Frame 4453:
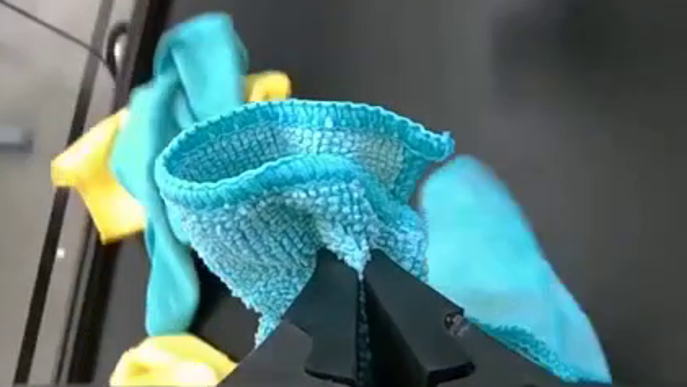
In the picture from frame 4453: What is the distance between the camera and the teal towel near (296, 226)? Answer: Approximately 10.1 cm.
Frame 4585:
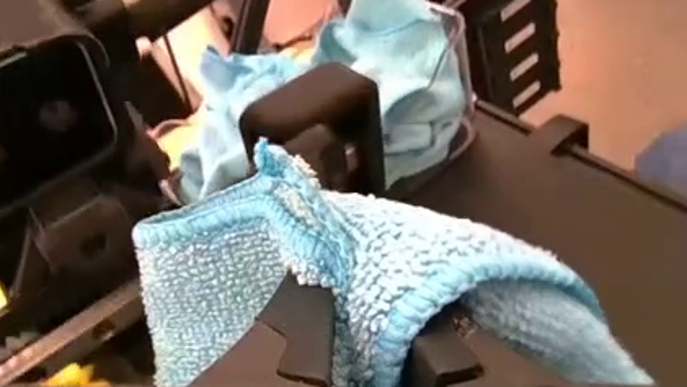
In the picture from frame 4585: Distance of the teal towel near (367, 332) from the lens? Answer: Approximately 7.8 cm.
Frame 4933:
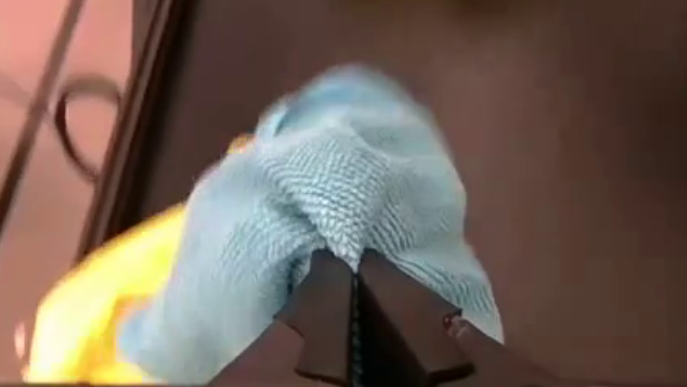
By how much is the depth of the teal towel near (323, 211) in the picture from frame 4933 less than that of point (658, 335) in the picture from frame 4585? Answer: 21.0 cm.
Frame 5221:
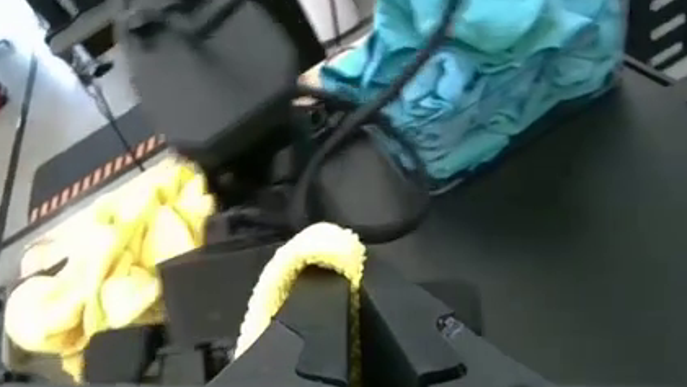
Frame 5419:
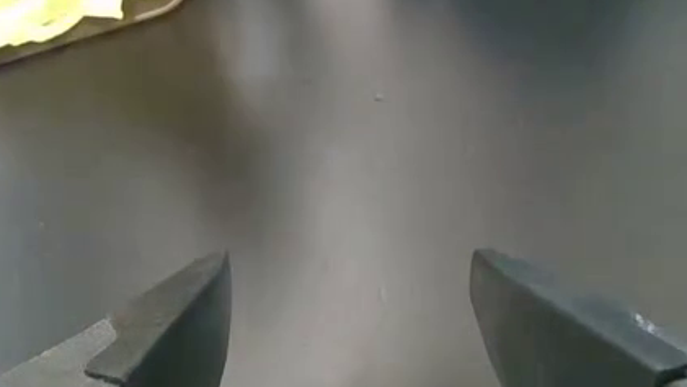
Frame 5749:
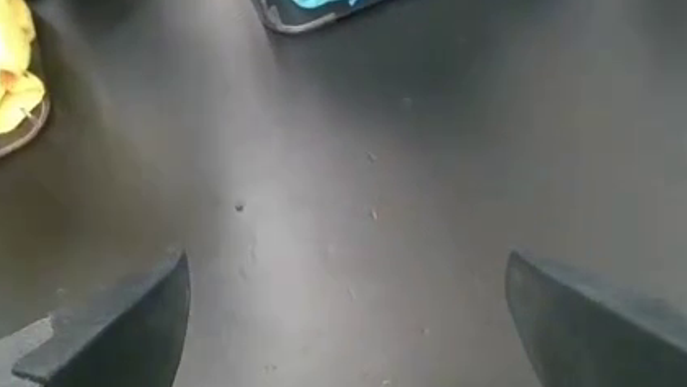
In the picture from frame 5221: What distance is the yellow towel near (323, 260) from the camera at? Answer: Approximately 9.5 cm.
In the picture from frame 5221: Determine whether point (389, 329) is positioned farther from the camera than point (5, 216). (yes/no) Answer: No.
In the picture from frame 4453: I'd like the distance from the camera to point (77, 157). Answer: Approximately 40.1 cm.
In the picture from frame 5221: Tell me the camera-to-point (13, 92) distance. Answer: Approximately 387.3 cm.
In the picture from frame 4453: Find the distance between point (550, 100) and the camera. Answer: Approximately 36.1 cm.
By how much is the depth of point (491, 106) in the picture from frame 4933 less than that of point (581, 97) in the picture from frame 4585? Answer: 115.9 cm.
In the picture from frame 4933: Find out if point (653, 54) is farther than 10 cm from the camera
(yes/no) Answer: Yes.
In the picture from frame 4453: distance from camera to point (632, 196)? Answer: Approximately 32.8 cm.
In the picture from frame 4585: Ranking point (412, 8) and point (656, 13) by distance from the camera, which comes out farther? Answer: Point (656, 13).
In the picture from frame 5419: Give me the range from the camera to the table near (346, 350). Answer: Approximately 23.8 cm.
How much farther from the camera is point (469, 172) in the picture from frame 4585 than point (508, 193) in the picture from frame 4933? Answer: 14.7 cm.
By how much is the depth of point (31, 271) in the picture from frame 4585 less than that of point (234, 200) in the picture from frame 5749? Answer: 15.1 cm.
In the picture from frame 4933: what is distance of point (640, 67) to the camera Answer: Approximately 30.6 cm.
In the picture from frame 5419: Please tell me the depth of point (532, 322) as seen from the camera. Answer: Approximately 8.4 cm.
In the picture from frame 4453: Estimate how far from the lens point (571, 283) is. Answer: Approximately 32.7 cm.
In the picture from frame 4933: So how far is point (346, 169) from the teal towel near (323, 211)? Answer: Approximately 1.1 cm.
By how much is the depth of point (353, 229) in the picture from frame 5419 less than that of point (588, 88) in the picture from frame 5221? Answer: 23.9 cm.
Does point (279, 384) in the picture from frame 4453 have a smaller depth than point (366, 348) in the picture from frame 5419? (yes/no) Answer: Yes.
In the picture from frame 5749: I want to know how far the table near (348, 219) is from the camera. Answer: Approximately 27.5 cm.
